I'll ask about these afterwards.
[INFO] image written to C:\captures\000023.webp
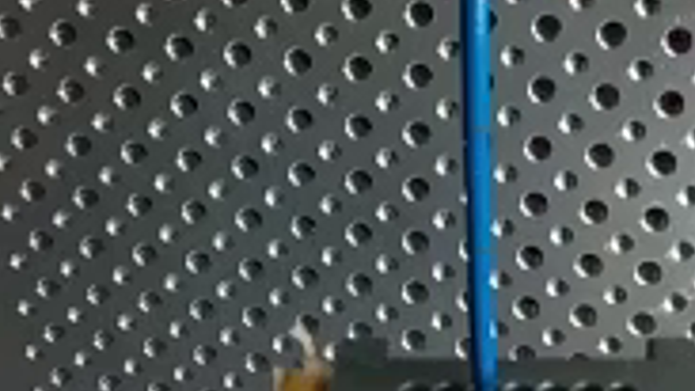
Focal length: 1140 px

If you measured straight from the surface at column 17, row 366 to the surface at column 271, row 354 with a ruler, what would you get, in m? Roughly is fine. Approx. 0.11 meters.
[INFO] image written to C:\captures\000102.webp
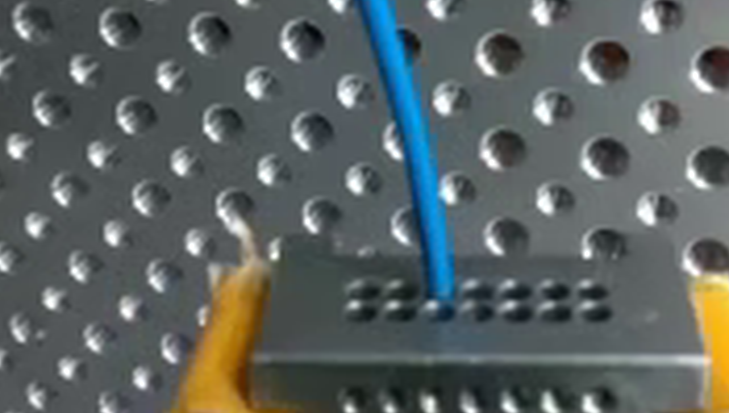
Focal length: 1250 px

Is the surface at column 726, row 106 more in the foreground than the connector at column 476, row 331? No.
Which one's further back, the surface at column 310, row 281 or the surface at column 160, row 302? The surface at column 160, row 302.
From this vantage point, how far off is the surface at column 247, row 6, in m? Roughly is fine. Approx. 0.25 meters.
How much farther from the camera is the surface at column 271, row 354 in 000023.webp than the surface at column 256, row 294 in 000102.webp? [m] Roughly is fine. 0.30 meters.
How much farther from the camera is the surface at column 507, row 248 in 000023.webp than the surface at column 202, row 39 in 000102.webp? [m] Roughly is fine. 0.13 meters.
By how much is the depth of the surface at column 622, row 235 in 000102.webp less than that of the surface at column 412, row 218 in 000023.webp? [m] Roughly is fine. 0.14 meters.
